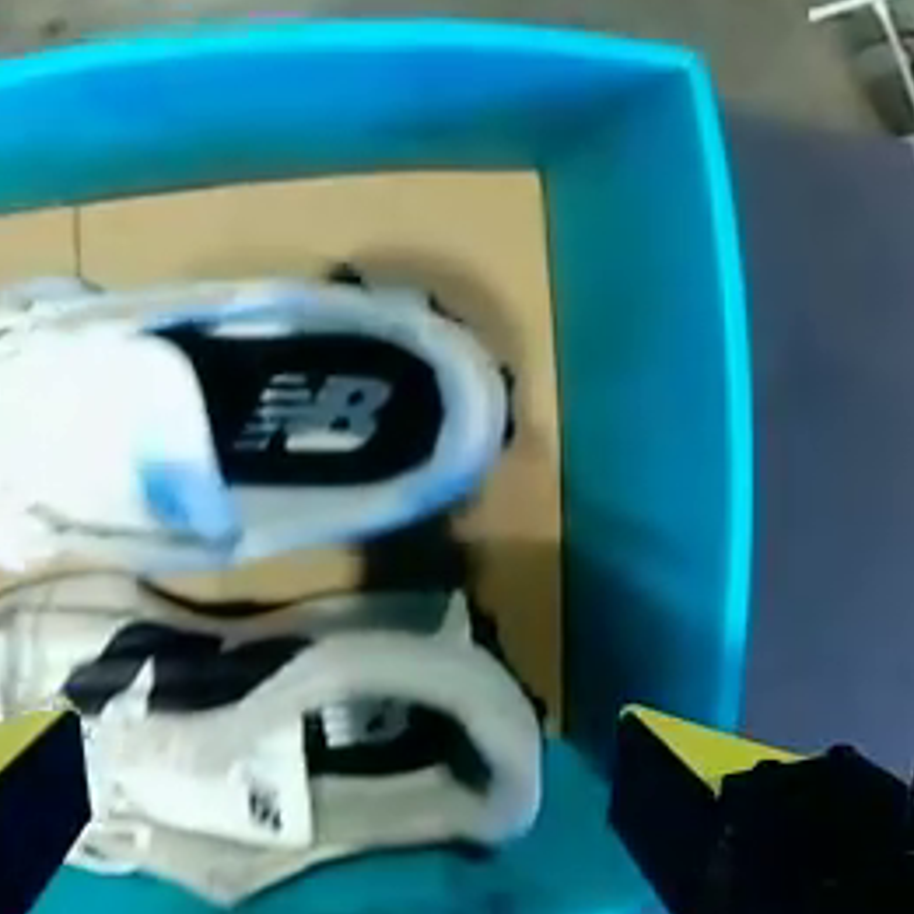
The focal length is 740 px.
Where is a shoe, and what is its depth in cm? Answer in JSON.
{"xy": [176, 428], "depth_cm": 19.4}
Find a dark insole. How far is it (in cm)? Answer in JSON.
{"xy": [316, 411], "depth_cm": 27.4}
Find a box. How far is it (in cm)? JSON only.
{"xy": [292, 99], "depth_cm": 21.4}
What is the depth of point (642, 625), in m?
0.264
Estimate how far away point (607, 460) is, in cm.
28.7
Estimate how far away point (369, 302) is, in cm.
22.8
